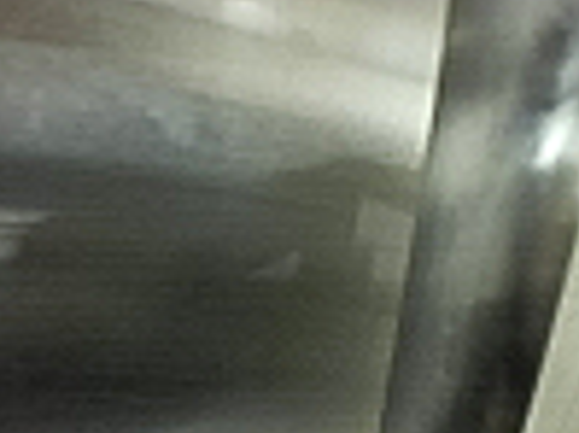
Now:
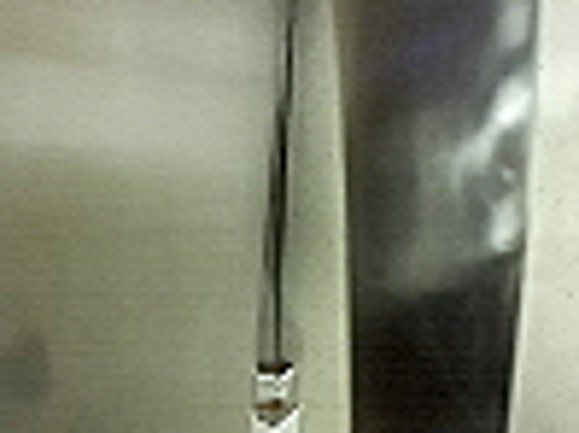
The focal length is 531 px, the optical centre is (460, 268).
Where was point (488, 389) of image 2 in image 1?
on the gripper
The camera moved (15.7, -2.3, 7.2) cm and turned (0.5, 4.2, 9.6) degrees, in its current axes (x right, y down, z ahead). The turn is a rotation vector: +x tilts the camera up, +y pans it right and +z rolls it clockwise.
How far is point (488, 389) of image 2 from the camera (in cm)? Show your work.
Same point in image 1: it moves with the camera, so can't triangulate
Depth by eye ≈ 9.8 cm
